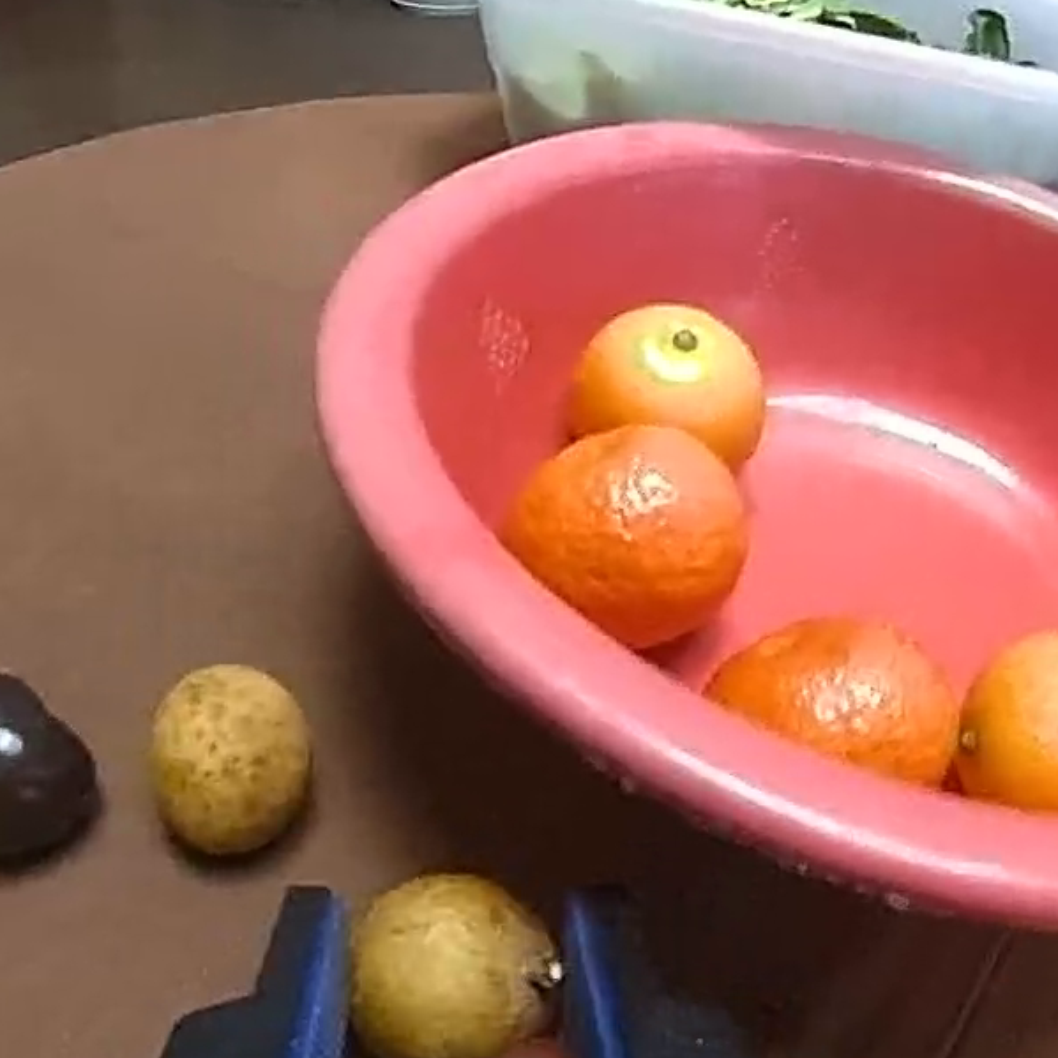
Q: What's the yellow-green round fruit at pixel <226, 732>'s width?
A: 2.3 centimetres
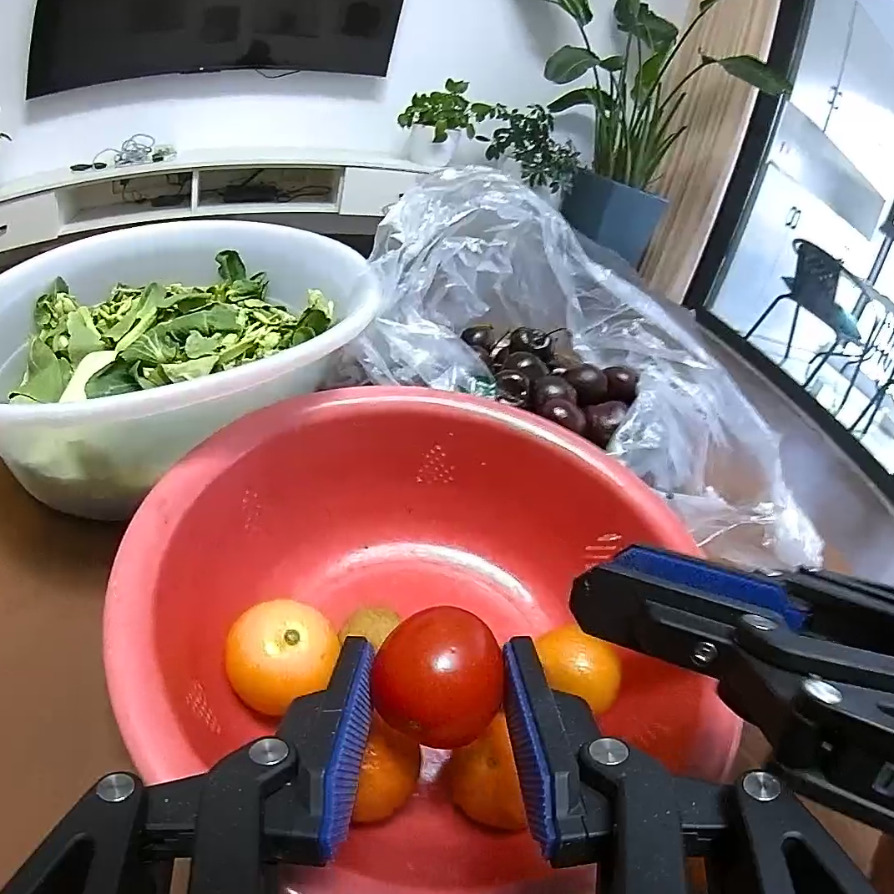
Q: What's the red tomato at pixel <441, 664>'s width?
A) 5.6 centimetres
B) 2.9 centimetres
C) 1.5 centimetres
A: B)
